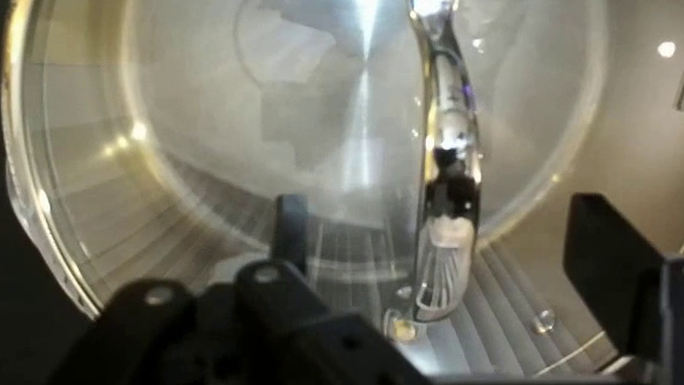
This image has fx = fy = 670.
> Looking at this photo, what's the depth of pixel (528, 87)? Roughly is fine.
12 in.
> Tell me the distance from the camera to pixel (47, 347). Roughly is fine.
15 in.
> how far away is pixel (620, 289) from the camera in this shot
Roughly is fine.
6 in.
> Pixel (378, 360) — depth? Roughly is fine.
4 in.
> From this vantage point, how far off is pixel (322, 152)? Roughly is fine.
13 in.
